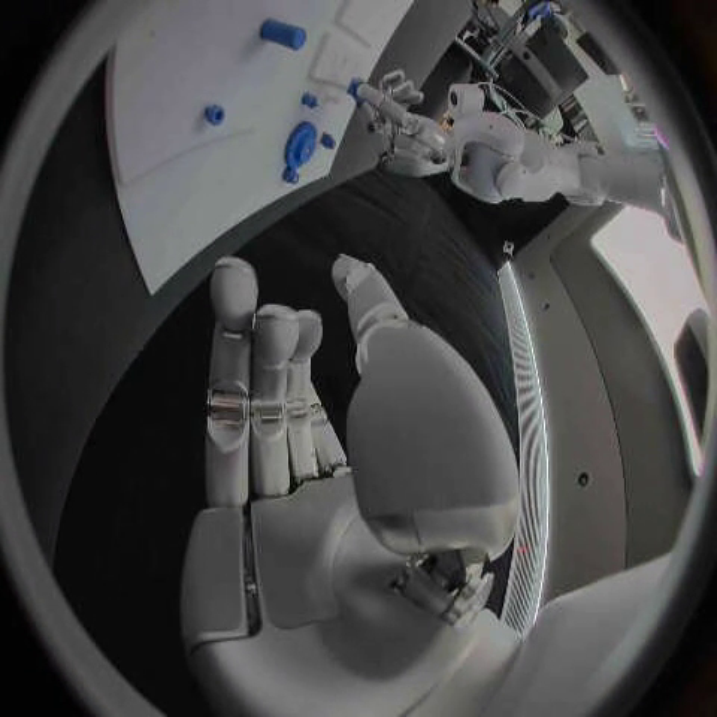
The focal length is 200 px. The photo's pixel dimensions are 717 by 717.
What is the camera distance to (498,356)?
58.12 inches

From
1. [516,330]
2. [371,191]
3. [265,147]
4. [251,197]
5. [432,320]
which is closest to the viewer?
[265,147]

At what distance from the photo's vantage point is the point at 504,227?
2.178m

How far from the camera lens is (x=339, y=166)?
0.410 metres

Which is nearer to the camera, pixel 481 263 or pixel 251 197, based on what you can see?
pixel 251 197

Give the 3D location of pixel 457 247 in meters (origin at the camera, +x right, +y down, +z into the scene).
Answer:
(1.129, -0.954, 1.867)

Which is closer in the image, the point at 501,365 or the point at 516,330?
the point at 501,365

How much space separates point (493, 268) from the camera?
8.147ft

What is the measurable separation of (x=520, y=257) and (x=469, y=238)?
78.2 centimetres

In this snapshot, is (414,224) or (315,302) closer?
(315,302)

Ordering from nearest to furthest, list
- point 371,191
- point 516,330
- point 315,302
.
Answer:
point 315,302 < point 371,191 < point 516,330

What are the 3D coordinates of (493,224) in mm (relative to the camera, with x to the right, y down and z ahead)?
(2038, -1544, 2246)

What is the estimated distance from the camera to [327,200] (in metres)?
1.082

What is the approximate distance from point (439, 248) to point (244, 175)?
1766 millimetres

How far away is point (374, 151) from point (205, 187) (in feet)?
1.976

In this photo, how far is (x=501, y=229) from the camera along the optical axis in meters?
2.215

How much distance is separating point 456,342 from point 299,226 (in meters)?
1.064

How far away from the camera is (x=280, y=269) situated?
0.770 meters

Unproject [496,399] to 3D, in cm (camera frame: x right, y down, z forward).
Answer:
(104.5, 24.2, 123.0)

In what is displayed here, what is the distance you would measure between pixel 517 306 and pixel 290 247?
2510 millimetres

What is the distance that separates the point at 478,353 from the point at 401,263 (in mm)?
772

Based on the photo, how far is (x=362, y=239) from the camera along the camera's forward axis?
3.558 feet

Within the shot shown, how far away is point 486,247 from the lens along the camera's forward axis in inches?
96.71
